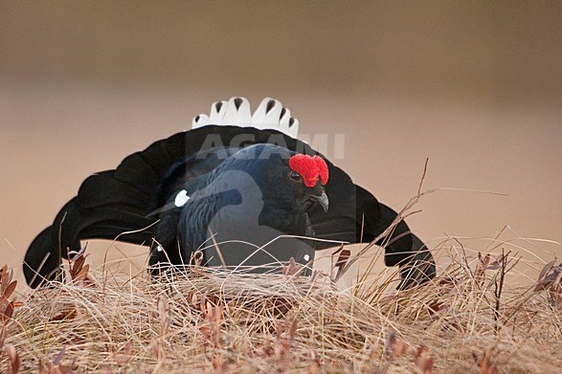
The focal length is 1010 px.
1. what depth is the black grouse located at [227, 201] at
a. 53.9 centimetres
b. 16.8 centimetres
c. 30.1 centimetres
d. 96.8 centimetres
d.
